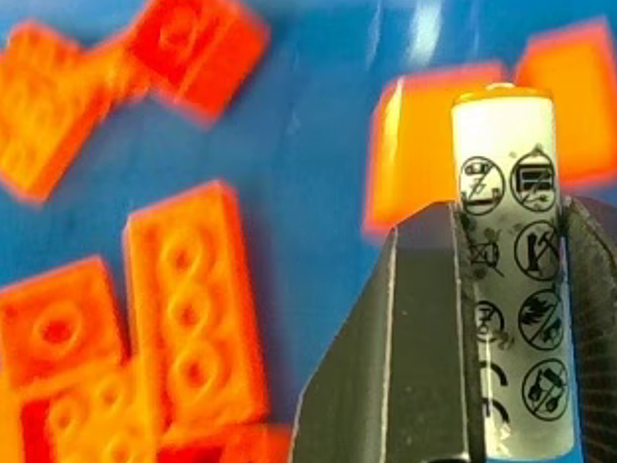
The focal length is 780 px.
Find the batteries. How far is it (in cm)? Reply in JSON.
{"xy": [511, 287], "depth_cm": 9.7}
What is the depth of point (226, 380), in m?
0.173
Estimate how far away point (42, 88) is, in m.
0.226
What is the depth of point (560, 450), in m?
0.096
